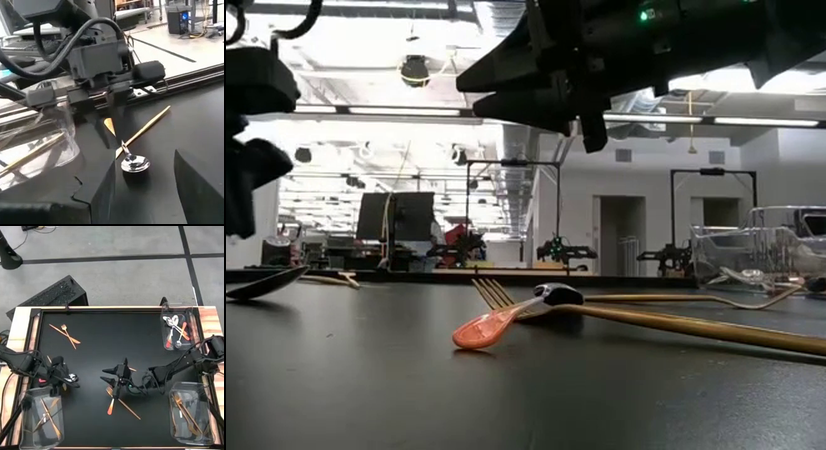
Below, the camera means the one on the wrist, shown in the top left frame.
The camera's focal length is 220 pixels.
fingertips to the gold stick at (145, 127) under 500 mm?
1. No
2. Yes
2.
